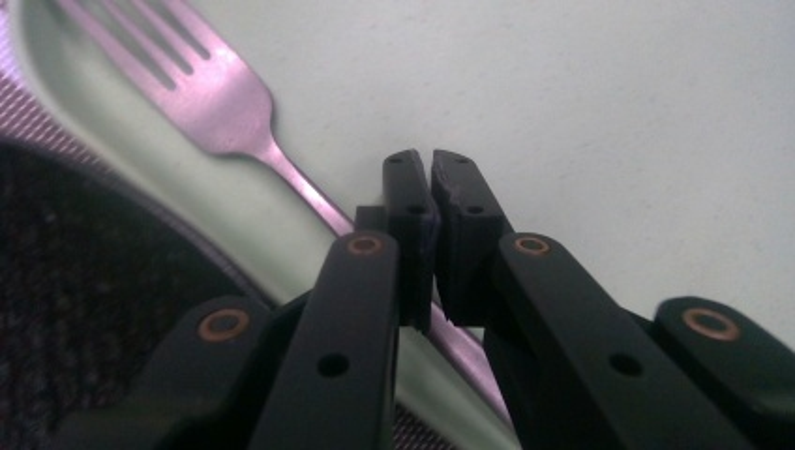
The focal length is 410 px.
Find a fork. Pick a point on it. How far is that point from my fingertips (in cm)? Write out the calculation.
Where the fingertips would meet: pixel (415, 207), depth ~ 10.8 cm
Fork: pixel (186, 70), depth ~ 10.6 cm
Ahead = object depth - fingertip depth = 10.6 - 10.8 = -0.2 cm
Right of the fingertips ~ -6.0 cm
Down from the fingertips ~ -3.6 cm
Distance = sqrt(ahead**2 + right**2 + down**2) = sqrt((-0.2)**2 + (-6.0)**2 + (-3.6)**2) = 7.0 cm
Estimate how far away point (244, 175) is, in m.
0.108
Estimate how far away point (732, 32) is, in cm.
12.1
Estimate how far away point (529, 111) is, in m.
0.116
